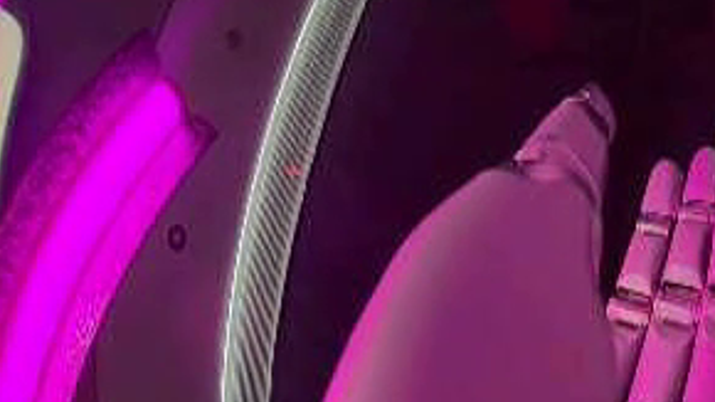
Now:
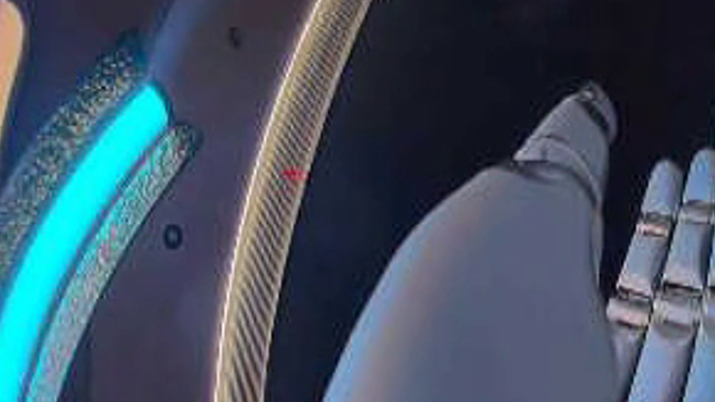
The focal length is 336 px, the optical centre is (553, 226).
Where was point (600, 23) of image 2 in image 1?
[596, 16]
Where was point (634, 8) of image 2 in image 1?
[630, 1]
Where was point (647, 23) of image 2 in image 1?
[642, 15]
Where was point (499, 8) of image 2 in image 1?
[496, 4]
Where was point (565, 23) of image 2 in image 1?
[562, 17]
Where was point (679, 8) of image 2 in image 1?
[673, 0]
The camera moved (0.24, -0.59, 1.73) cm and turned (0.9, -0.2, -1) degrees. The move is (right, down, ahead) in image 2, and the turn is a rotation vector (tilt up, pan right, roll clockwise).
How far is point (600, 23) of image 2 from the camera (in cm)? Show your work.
Same point in image 1: (596, 16)
Lens distortion: too large to triangulate
Estimated depth: about 78.8 cm
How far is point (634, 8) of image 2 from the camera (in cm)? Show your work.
Same point in image 1: (630, 1)
Lens distortion: too large to triangulate
Estimated depth: about 75.8 cm
